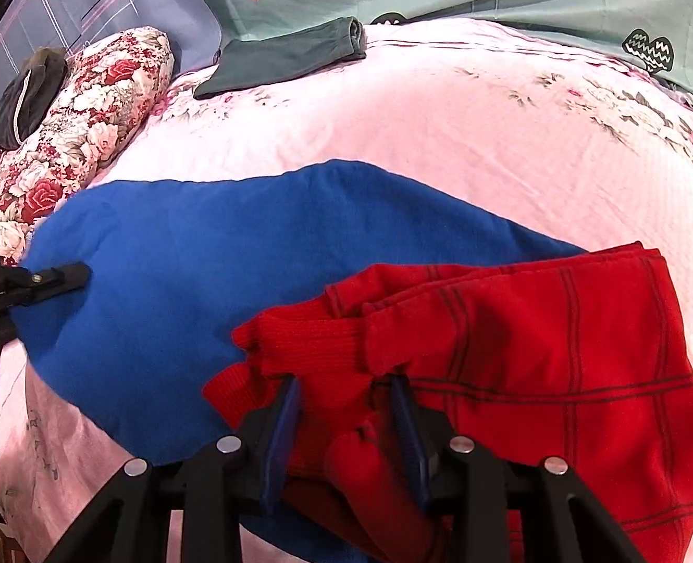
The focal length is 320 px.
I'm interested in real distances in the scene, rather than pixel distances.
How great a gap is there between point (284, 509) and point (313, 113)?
327 millimetres

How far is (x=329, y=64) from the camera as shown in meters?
0.375

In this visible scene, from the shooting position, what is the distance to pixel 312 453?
9.9 cm

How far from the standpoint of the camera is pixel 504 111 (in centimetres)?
25.2

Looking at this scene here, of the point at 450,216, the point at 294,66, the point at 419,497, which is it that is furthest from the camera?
the point at 294,66

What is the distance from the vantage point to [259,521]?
90 millimetres

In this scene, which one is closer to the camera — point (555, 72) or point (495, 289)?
point (495, 289)

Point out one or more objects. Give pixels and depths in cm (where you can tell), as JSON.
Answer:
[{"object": "dark bag", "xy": [28, 95]}, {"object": "pink bedsheet", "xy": [455, 137], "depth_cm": 23.4}, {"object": "floral bolster pillow", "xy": [70, 137]}, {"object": "folded dark green garment", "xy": [288, 52], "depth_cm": 38.4}]

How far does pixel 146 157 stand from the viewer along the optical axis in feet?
1.117

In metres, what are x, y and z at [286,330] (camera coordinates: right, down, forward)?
(-0.022, 0.018, 0.118)

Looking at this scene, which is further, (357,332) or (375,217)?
(375,217)

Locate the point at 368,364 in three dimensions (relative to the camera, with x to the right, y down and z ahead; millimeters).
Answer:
(8, 29, 110)

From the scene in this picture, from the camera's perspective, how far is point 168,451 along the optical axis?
11.5 cm

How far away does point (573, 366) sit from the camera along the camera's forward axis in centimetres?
8.9

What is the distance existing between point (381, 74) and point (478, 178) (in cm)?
23.0

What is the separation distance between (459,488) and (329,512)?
50 mm

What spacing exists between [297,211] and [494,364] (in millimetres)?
128

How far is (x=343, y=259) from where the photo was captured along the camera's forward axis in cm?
15.7
